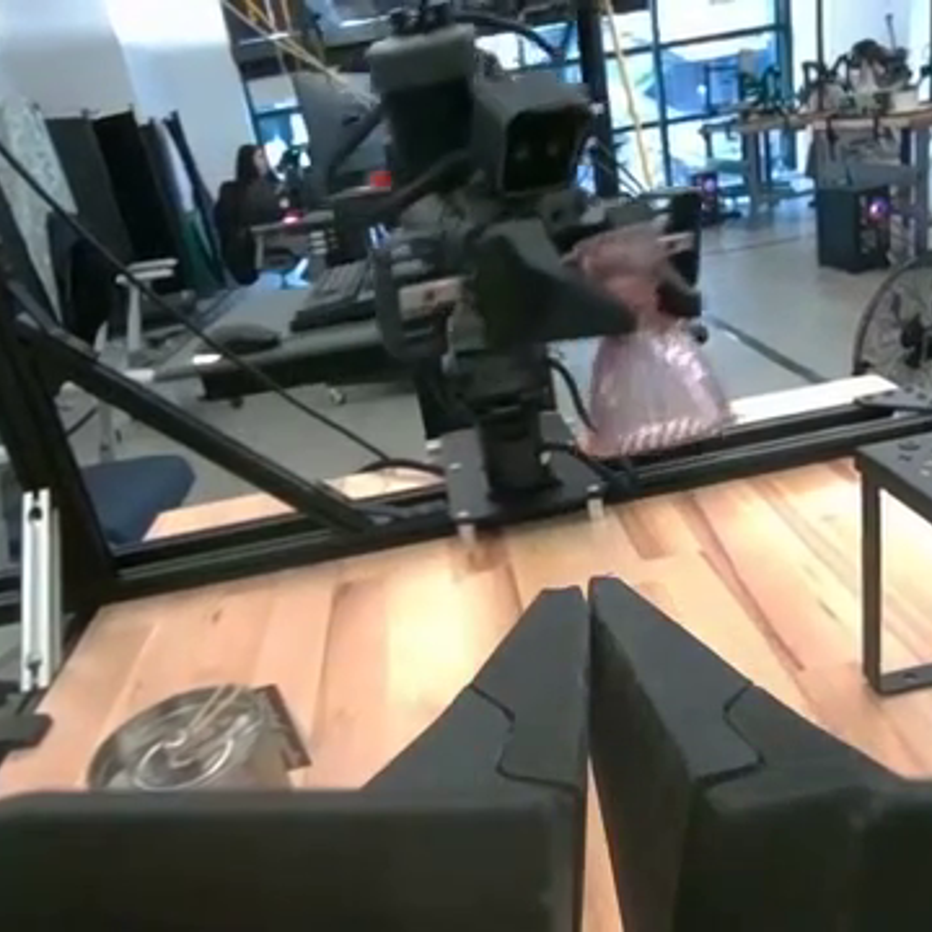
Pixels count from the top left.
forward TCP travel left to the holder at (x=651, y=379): 254 millimetres.
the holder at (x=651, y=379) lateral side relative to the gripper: Right.
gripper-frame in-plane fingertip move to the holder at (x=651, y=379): Right 49 millimetres, down 33 millimetres.
